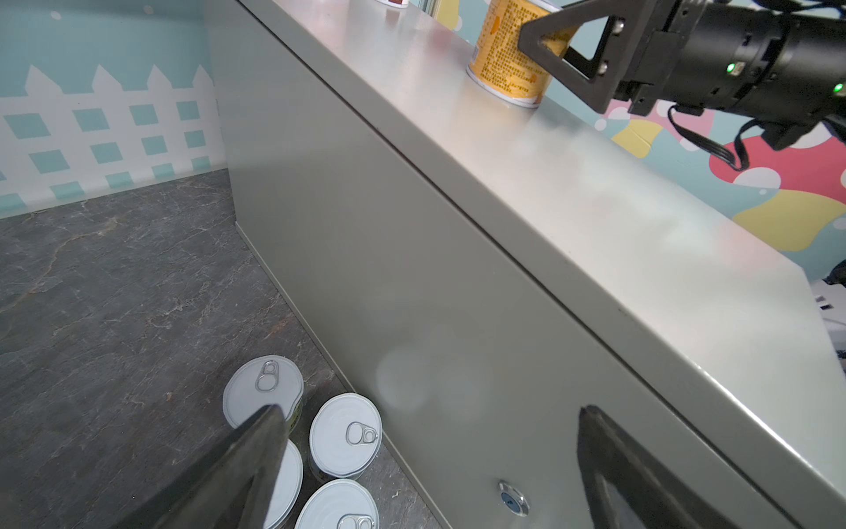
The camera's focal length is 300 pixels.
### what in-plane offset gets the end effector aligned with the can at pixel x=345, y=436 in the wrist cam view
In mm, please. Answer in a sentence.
Shift 86 millimeters left and 213 millimeters down.

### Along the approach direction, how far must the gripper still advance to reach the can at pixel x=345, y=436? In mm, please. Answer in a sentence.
It's 139 millimeters.

